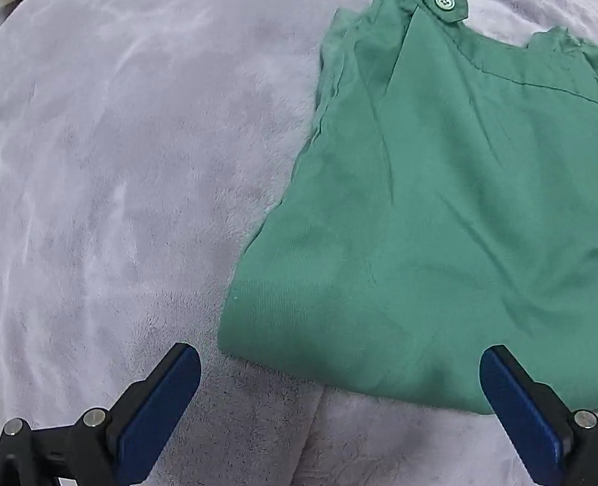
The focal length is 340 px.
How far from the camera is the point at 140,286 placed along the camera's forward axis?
16.3 centimetres

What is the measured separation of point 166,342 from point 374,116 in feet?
0.55

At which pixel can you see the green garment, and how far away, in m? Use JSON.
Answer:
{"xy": [488, 216], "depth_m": 0.180}

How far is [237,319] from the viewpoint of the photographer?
158mm

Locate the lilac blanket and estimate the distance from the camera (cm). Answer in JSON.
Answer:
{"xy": [106, 182], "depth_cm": 18.0}

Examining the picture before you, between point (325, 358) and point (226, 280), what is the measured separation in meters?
0.06

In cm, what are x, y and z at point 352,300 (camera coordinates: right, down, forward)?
(2.6, 2.8, 16.1)

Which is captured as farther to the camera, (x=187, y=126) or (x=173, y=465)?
(x=187, y=126)

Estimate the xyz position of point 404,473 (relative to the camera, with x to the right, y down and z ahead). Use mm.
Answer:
(54, 126, 145)

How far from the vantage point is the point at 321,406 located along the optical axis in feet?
0.51

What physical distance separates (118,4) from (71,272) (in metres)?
0.23

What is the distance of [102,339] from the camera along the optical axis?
0.516 feet

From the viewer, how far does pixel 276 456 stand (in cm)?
14.5

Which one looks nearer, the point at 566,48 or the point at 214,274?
the point at 214,274

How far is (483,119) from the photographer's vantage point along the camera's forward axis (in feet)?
0.65

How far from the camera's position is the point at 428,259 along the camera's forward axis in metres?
0.17

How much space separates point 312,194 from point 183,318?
0.292ft

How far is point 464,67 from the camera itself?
20.7 cm

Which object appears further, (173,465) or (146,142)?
(146,142)
